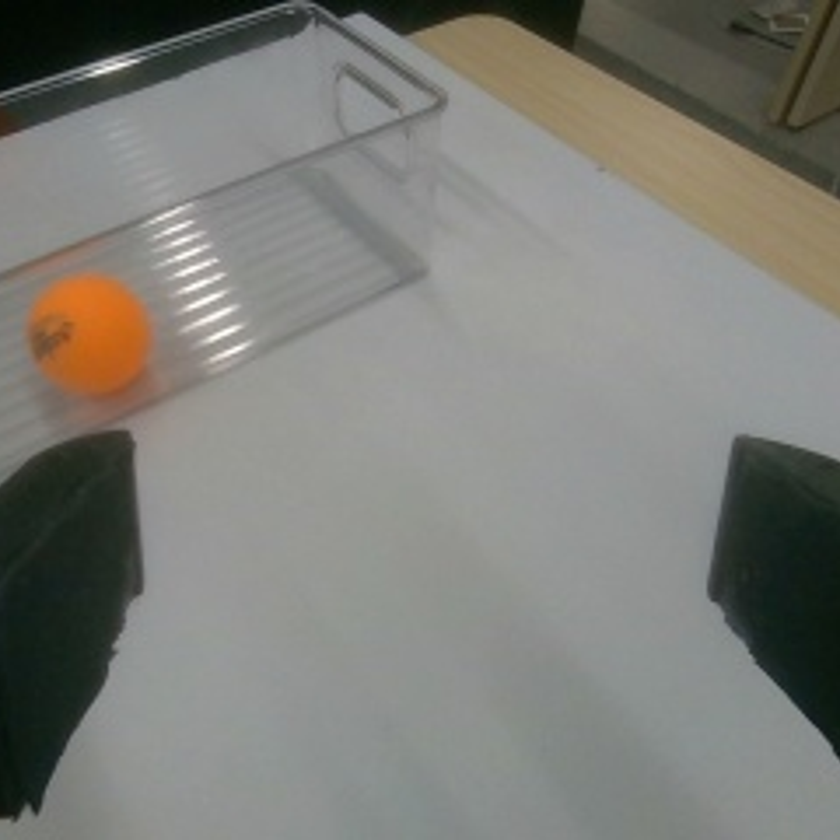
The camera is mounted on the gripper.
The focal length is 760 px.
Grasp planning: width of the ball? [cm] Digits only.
4
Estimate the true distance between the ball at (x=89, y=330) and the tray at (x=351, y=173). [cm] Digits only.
10
